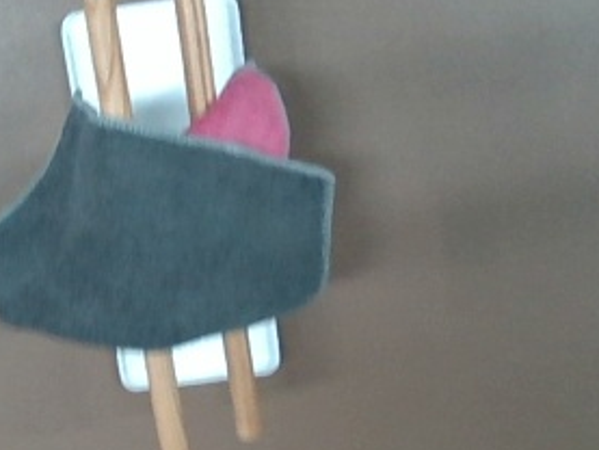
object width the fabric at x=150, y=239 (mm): 106
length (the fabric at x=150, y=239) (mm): 163
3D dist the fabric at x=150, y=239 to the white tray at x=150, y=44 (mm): 154
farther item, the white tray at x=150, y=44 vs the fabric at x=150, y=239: white tray
